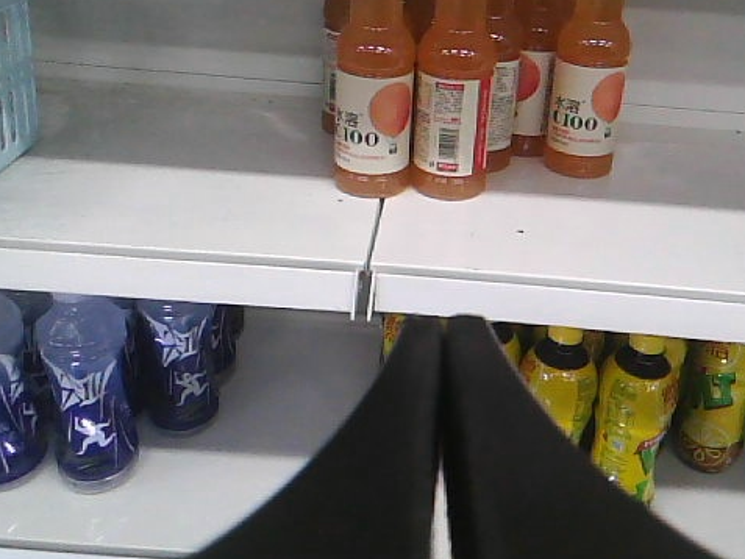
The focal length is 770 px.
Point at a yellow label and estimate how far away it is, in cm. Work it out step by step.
Pixel: (636, 406)
Edges: (597, 423), (661, 437)
Apparent size = √((661 - 597)² + (437 - 423)²) = 66 px
True size ≈ 5.4 cm
Depth = focal length · true size / apparent size = 770 · 5.4 / 66 = 63.0 cm
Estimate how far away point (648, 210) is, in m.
0.652
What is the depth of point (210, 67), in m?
0.835
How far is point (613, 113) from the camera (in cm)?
67.7
